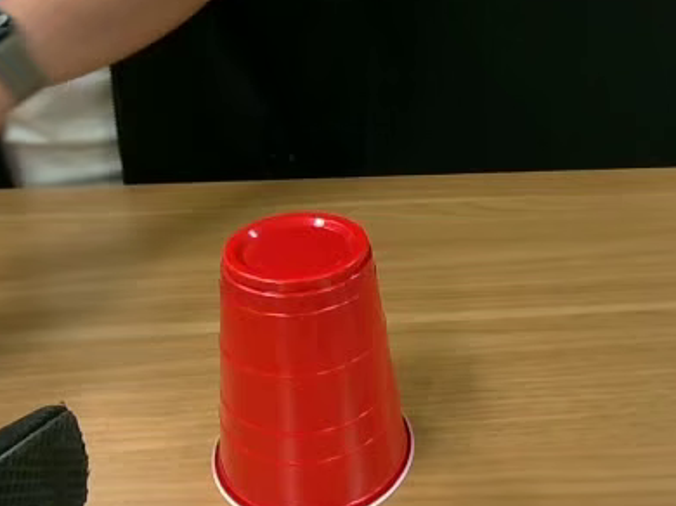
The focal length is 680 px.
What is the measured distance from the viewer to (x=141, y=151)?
68.0 cm

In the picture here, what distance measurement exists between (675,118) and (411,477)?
0.73 meters

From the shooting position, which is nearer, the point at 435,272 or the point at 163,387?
the point at 163,387

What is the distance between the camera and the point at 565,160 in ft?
2.78

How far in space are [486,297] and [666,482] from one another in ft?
0.56

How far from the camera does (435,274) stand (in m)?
0.48

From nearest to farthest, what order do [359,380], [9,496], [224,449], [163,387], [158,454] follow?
1. [9,496]
2. [359,380]
3. [224,449]
4. [158,454]
5. [163,387]

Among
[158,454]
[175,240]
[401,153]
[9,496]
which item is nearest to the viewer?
[9,496]

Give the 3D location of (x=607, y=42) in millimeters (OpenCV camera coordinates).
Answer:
(331, -259, 783)

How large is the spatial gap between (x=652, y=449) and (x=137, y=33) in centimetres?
40.8

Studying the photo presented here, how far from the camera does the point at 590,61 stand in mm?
789

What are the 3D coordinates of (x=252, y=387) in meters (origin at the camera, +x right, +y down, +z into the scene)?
(-0.034, 0.055, 0.286)

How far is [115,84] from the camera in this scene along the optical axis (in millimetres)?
651

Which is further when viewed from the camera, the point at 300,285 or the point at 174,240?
the point at 174,240

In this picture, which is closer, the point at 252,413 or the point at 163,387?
the point at 252,413

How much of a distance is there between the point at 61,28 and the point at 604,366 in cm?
38.7

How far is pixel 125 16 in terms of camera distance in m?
0.45

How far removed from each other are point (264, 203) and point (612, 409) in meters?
0.35

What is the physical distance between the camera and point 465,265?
489 millimetres

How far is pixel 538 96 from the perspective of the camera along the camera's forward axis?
0.80 metres

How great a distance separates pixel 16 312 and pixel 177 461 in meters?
0.19

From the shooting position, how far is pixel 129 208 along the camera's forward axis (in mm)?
607

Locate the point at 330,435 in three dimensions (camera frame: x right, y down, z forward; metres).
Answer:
(-0.003, 0.076, 0.291)
